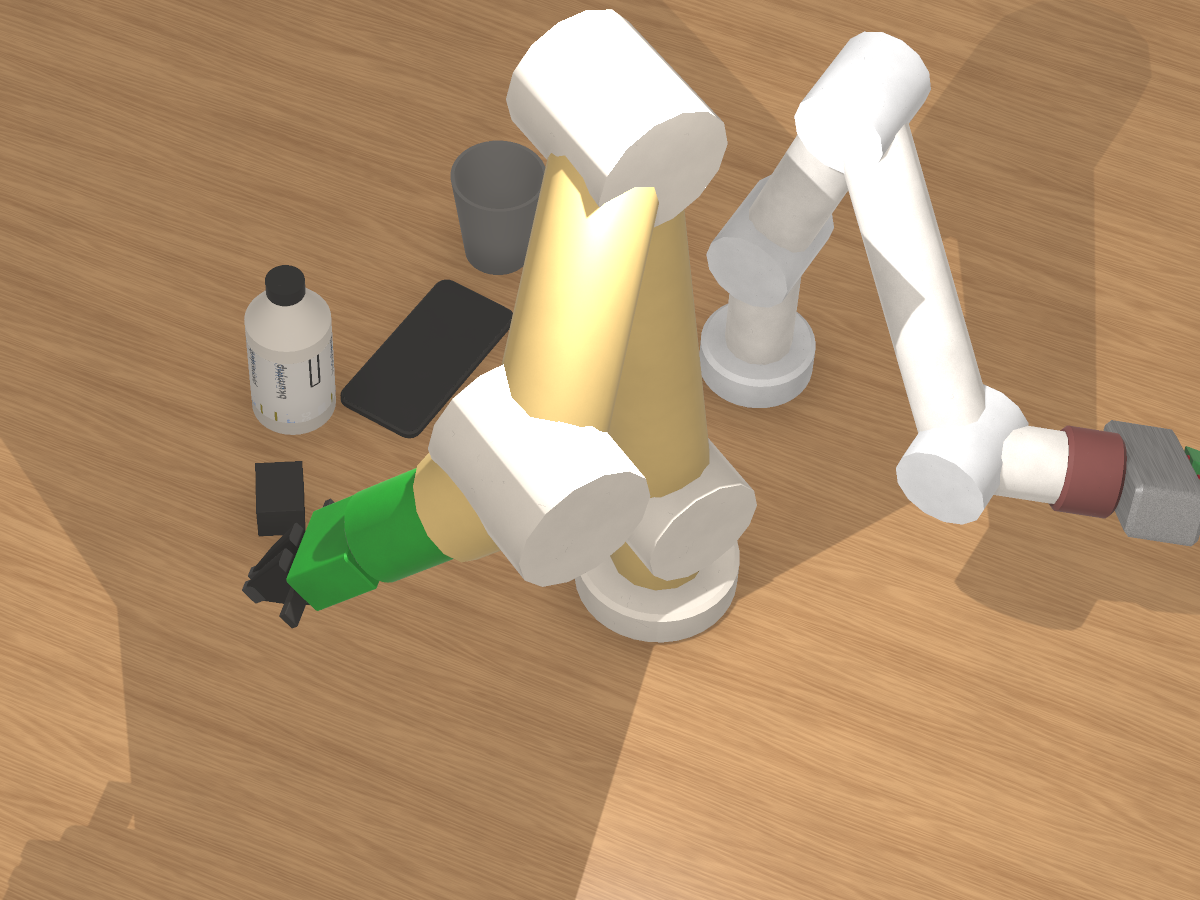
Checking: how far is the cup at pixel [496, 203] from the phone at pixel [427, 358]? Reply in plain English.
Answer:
The cup at pixel [496, 203] and the phone at pixel [427, 358] sit about 0.16 meters from each other.
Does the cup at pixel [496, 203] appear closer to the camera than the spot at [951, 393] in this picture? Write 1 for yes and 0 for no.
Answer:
0
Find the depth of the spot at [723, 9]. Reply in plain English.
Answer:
From the viewpoint of this photo, the spot at [723, 9] is 2.63 meters away.
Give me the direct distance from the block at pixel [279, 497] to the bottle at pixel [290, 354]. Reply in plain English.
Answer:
The distance of the block at pixel [279, 497] from the bottle at pixel [290, 354] is about 0.11 meters.
